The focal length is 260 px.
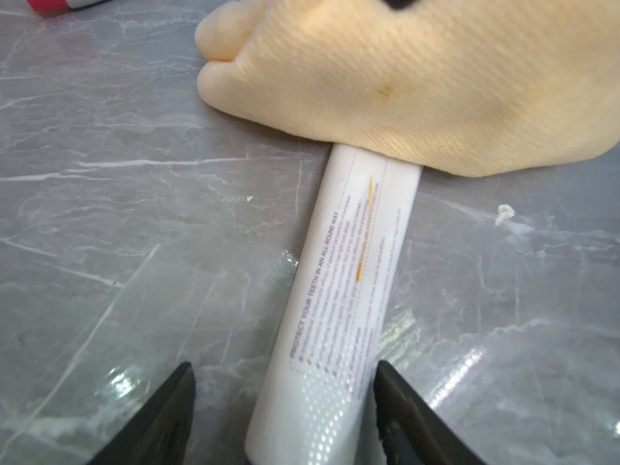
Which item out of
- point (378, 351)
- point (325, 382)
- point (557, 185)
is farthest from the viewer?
point (557, 185)

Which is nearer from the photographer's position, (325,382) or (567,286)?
(325,382)

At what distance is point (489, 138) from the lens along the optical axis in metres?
0.105

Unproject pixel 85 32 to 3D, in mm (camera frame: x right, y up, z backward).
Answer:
(-141, 117, -148)

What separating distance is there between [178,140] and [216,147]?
0.065ft

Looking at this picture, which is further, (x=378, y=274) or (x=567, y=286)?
(x=567, y=286)

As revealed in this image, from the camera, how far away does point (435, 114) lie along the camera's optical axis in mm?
101

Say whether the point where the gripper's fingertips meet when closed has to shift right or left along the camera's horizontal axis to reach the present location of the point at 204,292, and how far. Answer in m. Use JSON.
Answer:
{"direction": "left", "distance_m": 0.035}

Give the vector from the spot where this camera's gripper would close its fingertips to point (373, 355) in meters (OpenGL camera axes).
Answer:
(0.031, 0.008, -0.001)

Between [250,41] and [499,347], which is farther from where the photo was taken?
[499,347]

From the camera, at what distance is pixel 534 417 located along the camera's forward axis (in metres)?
0.107

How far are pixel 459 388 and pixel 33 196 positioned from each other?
0.650 ft

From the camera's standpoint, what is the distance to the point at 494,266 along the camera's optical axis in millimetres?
128

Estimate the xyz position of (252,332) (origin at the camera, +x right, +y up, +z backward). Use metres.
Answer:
(-0.024, -0.037, -0.102)

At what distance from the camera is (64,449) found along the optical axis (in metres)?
0.081

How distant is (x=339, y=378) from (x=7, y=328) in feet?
0.414

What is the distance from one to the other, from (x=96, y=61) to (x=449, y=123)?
0.192 meters

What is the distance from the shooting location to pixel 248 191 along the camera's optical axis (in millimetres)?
124

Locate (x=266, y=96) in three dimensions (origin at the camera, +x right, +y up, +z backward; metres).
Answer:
(-0.019, 0.054, -0.109)

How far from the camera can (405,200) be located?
0.119 metres

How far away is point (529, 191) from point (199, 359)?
0.176 metres

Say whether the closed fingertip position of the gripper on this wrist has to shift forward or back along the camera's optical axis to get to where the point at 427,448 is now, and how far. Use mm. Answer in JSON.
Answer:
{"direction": "back", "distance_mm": 30}

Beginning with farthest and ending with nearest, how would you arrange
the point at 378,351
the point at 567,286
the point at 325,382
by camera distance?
the point at 567,286
the point at 378,351
the point at 325,382

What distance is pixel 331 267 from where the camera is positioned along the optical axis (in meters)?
0.100

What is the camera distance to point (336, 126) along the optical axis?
11.5 centimetres

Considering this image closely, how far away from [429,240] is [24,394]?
170 millimetres

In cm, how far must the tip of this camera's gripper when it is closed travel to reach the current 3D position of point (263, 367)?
1.0
